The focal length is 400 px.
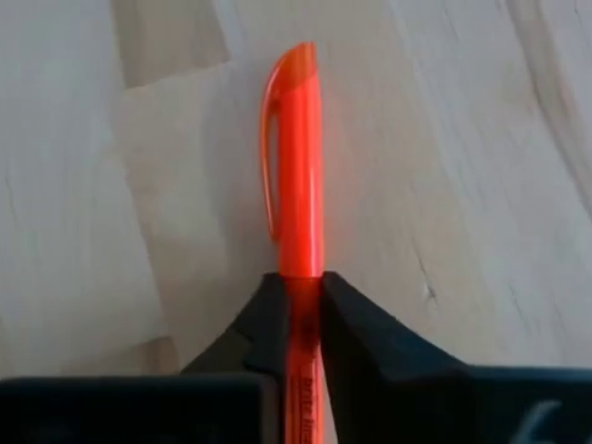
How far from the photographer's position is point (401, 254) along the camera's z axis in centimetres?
10.4

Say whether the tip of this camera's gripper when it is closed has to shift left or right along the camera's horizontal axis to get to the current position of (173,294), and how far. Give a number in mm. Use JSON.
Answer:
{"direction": "left", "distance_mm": 32}

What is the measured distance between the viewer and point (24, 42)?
0.308ft

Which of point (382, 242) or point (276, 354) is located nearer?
point (276, 354)

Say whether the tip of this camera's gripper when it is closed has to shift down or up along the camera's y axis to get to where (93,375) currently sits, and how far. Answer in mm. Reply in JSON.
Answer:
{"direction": "down", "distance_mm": 18}

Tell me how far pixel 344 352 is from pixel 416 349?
0.013 metres

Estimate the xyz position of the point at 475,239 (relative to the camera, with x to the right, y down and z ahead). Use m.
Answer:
(0.046, 0.005, 0.107)

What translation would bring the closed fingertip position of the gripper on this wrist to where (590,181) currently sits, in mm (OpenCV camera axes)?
(75, -30, 1)

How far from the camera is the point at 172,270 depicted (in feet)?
0.318

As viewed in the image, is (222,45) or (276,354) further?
(222,45)

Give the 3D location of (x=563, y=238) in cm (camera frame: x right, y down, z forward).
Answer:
(6.9, 0.4, 11.0)

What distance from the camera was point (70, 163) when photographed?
9.5cm

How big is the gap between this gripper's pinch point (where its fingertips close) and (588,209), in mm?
78

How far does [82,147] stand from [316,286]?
0.066 metres

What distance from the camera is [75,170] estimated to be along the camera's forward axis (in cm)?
9.5

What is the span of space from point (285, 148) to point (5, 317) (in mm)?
79

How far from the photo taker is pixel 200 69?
99 millimetres

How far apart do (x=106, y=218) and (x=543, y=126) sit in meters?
0.114

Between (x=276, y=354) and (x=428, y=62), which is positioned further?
(x=428, y=62)

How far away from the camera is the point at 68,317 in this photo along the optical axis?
0.308ft

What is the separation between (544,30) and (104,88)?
4.49 inches

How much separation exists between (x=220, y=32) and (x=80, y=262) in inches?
2.62

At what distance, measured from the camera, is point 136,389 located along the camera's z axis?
0.035 meters

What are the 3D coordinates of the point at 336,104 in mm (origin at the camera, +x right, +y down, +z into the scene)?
(10, -30, 103)

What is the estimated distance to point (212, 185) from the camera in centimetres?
9.9
